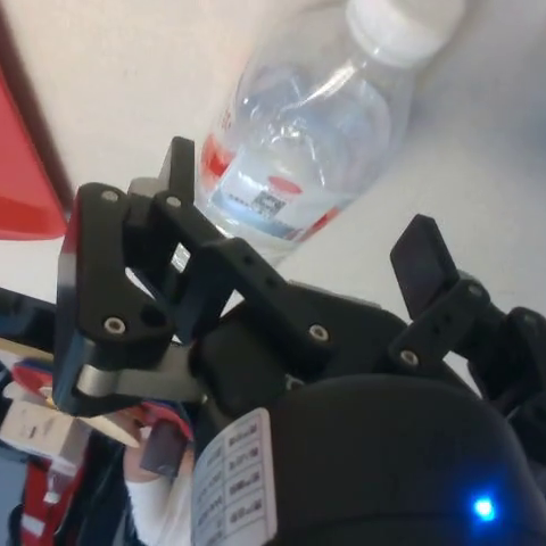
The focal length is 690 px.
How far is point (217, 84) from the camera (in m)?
0.316
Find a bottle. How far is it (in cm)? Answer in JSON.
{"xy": [319, 126], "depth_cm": 23.8}
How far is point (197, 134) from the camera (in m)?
0.358
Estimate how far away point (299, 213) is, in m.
0.277
